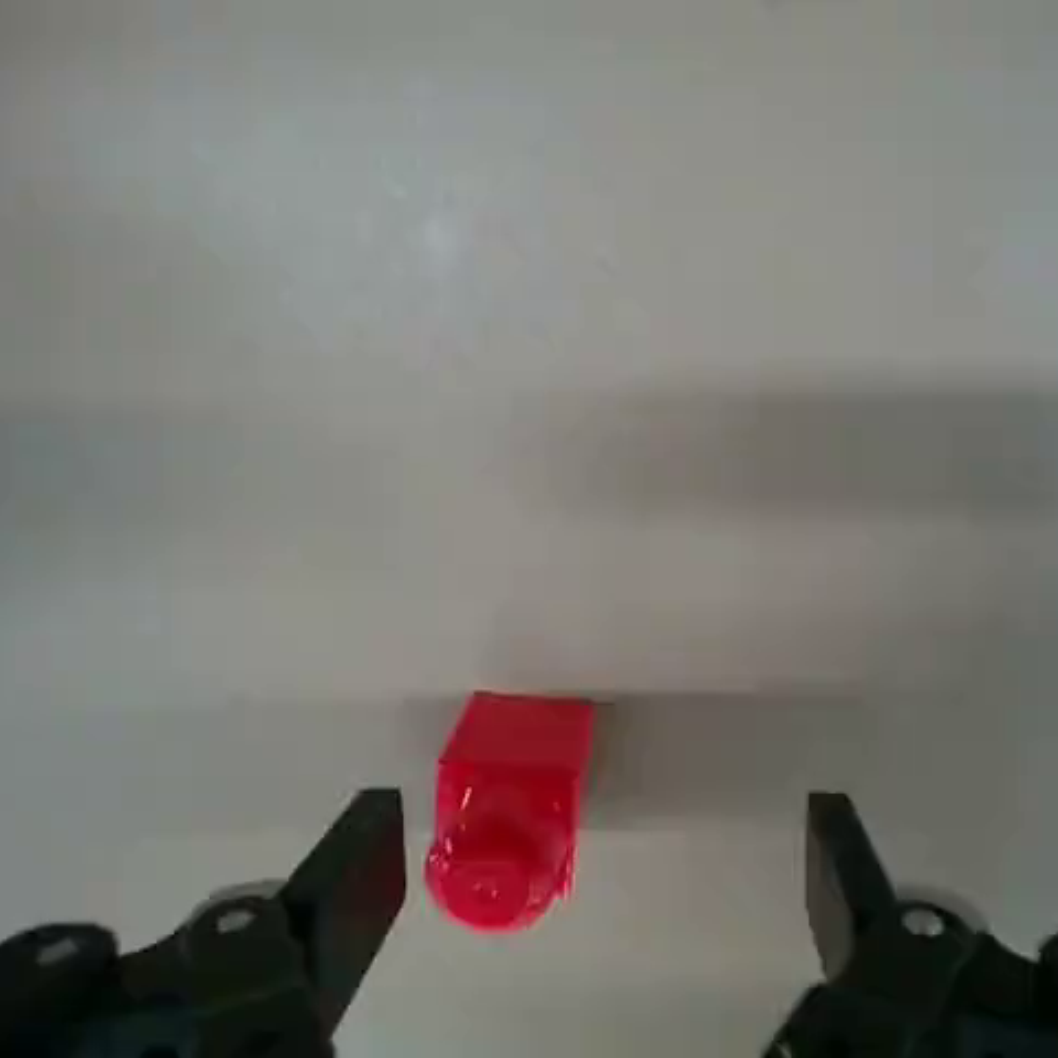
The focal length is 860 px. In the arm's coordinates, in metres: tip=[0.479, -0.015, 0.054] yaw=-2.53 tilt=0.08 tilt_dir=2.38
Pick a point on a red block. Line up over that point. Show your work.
Red block: pixel (510, 838)
Going straight down, the gripper lands at: (621, 696)
Offset right in the picture: about -0.020 m
Offset up in the picture: about -0.010 m
Picture right, in the arm's axes = (cos(yaw), sin(yaw)) = (cos(-2.53), sin(-2.53)) = (-0.819, -0.574)
Picture up, in the arm's axes = (-sin(yaw), cos(yaw)) = (0.574, -0.819)
Move = offset right * picture right + offset up * picture up = -0.020 * (-0.819, -0.574) + (-0.010) * (0.574, -0.819) = (0.011, 0.020) m
Target = tip + move = (0.479, -0.015) + (0.011, 0.020) = (0.490, 0.005) m
Length of the move = sqrt(0.011^2 + 0.020^2) = 0.023 m
Lined up before the move (within 0.02 m)? 0.023 >= 0.02, so no
